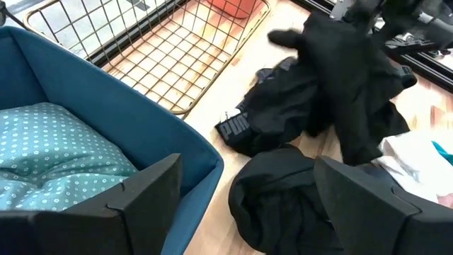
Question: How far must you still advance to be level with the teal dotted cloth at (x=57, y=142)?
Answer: 127 millimetres

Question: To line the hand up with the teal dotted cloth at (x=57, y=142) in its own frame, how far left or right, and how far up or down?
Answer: Left by 193 millimetres and down by 40 millimetres

